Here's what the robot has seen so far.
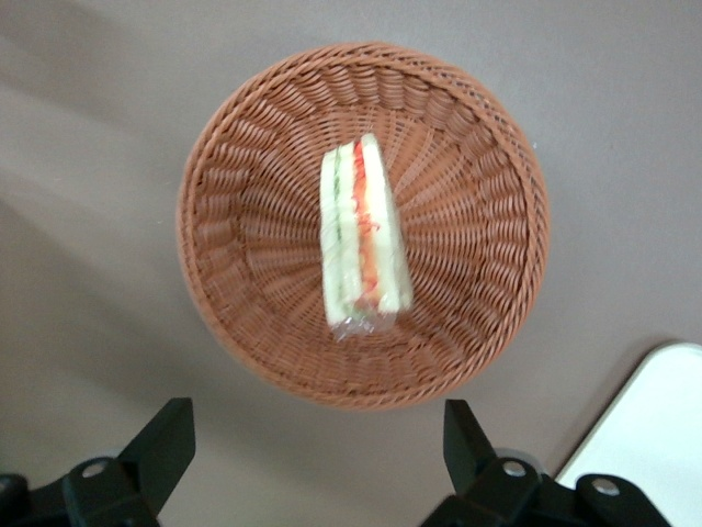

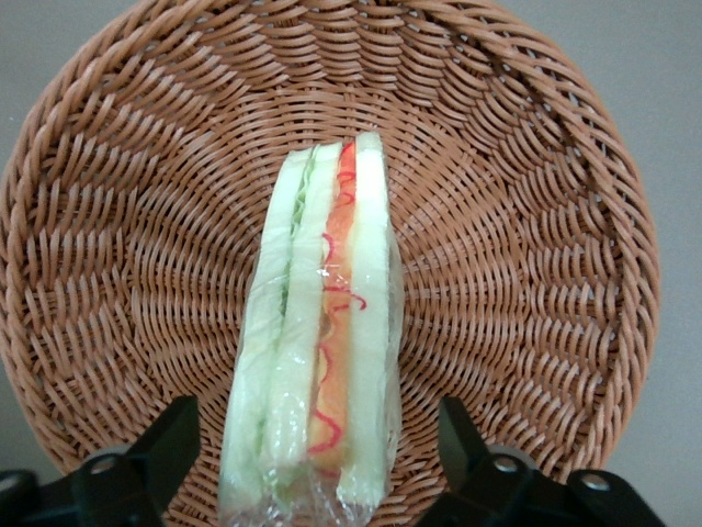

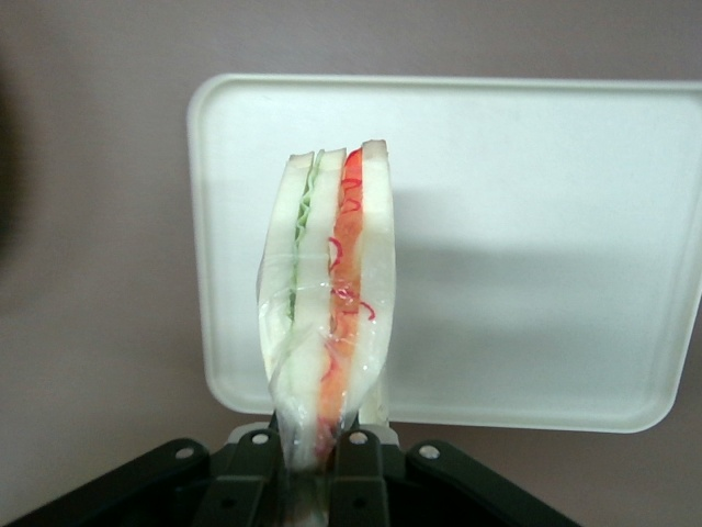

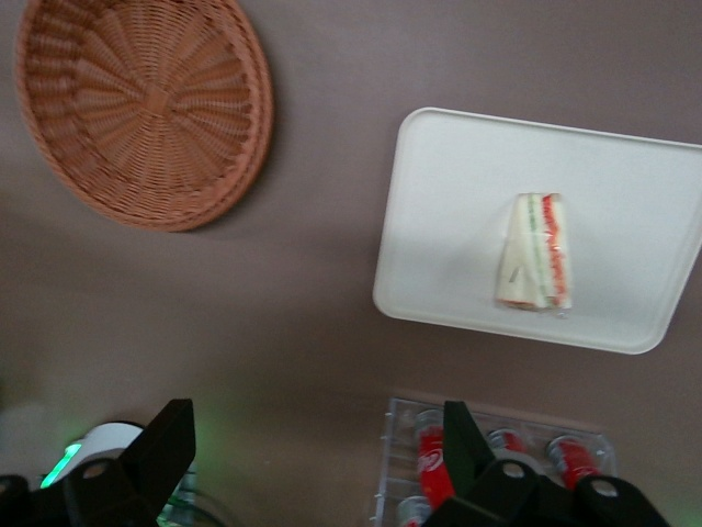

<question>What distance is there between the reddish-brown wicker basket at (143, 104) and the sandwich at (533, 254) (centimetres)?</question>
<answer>~49.0 centimeters</answer>
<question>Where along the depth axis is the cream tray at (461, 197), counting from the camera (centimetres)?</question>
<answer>That's 52.0 centimeters.</answer>
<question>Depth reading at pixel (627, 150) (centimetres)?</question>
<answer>48.7 centimeters or so.</answer>
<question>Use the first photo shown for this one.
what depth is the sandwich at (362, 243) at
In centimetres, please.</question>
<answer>It's about 28.2 centimeters away.</answer>
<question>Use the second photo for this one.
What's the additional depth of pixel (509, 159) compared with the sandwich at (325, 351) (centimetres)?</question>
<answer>Just about 7.0 centimeters.</answer>
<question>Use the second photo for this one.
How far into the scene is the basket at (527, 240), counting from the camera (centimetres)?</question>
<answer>Maybe 21.9 centimeters.</answer>
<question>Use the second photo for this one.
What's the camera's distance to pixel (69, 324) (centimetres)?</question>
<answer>Roughly 21.3 centimeters.</answer>
